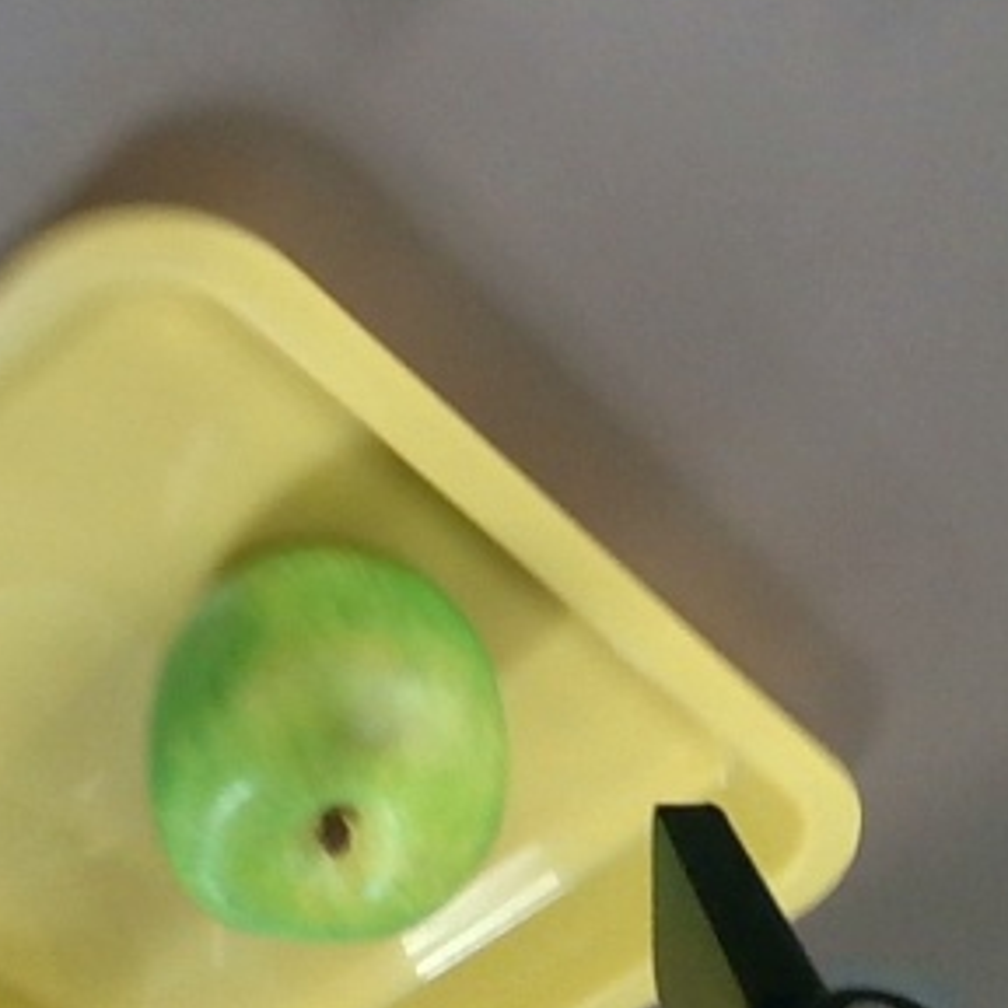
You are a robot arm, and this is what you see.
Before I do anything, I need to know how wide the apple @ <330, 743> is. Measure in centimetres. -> 7.7 cm
